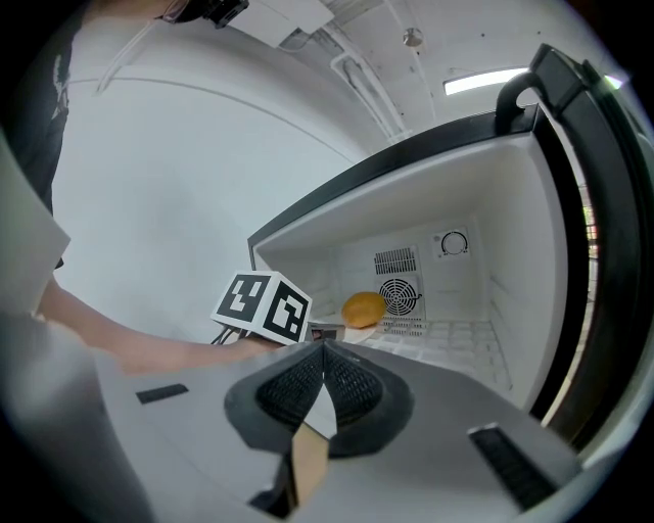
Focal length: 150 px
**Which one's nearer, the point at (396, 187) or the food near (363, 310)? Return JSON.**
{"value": "point at (396, 187)"}

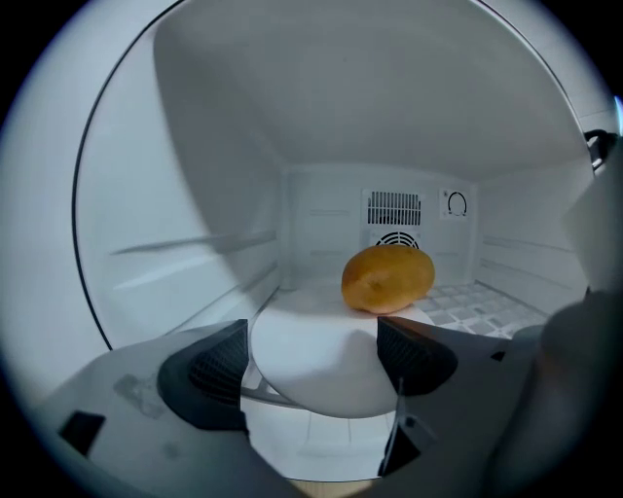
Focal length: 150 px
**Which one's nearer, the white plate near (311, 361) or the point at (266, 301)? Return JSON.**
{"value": "white plate near (311, 361)"}

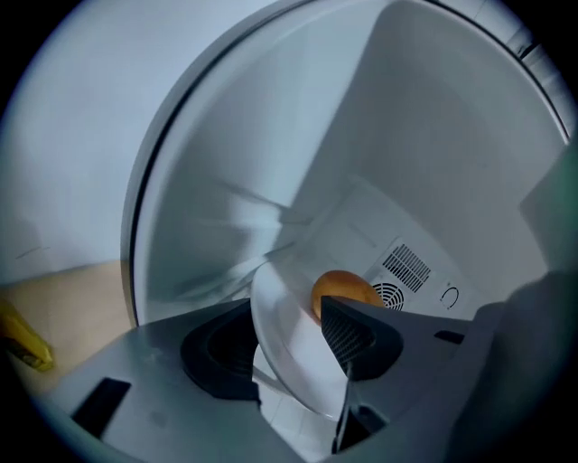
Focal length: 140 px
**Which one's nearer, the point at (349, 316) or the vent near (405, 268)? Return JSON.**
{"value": "point at (349, 316)"}

